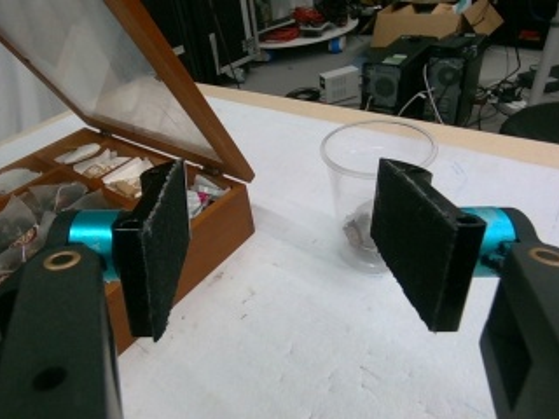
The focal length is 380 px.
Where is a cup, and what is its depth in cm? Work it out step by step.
Location: (365, 142)
Opposite edges: (339, 240), (390, 121)
Span in the image = √((390 - 339)² + (240 - 121)²) = 129 px
Real span ≈ 9.0 cm
Distance = focal length × real span / span in the image = 380 × 9.0 / 129 = 26.5 cm
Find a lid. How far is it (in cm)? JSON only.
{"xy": [89, 44], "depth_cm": 25.9}
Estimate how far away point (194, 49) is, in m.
1.41
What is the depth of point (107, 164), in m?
0.39
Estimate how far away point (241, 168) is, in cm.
29.2
